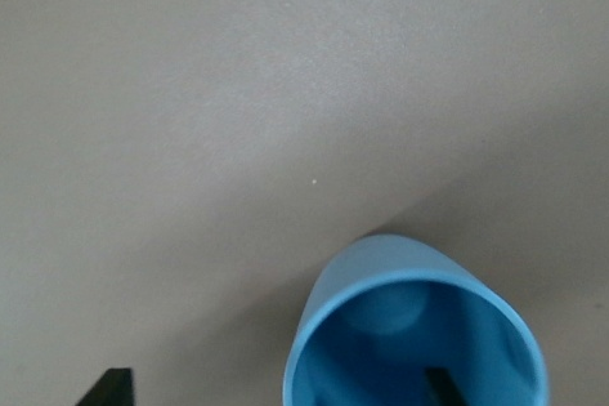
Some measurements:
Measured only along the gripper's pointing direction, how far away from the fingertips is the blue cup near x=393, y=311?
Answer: 3.3 in
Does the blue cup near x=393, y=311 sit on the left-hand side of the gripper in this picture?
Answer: No
